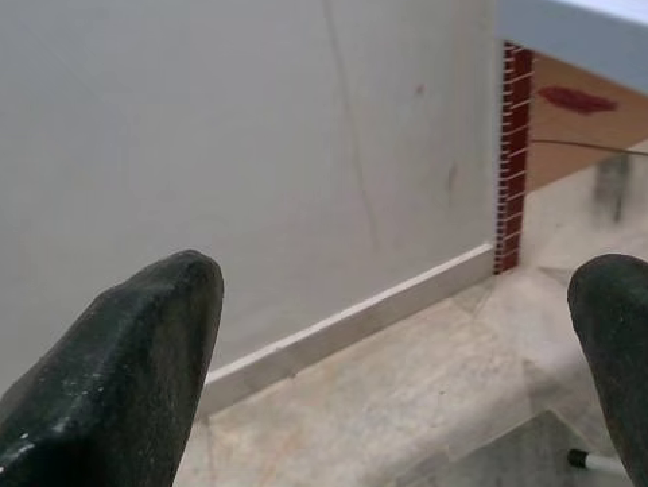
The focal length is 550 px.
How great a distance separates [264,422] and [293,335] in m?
0.17

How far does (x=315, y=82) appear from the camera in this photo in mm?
826

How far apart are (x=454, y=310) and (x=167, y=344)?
3.679 feet

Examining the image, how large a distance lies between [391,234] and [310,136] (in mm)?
271

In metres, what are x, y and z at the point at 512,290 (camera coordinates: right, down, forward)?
(0.411, 0.103, 1.162)

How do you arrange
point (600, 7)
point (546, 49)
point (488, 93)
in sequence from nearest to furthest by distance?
1. point (600, 7)
2. point (546, 49)
3. point (488, 93)

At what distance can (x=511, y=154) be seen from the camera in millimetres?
1030

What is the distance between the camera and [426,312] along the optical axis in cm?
116.0

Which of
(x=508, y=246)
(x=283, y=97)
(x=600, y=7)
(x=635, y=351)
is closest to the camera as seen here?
(x=635, y=351)

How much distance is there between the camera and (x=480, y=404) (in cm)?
96.3

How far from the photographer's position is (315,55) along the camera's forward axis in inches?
31.79

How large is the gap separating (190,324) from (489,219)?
43.55 inches

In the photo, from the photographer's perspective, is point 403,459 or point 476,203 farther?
point 476,203

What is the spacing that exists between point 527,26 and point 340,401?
0.78 metres

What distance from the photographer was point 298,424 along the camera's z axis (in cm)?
100.5

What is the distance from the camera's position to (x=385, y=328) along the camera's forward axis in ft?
3.75

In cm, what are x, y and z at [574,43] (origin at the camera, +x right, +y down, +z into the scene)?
(18.0, -14.4, 38.1)

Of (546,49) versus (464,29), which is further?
(464,29)

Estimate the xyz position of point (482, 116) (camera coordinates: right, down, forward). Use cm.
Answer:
(29.0, -23.1, 97.9)

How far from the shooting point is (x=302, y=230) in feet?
3.08

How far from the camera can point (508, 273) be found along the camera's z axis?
3.950ft

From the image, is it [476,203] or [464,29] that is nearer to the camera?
[464,29]

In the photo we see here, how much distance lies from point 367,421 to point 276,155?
1.634ft
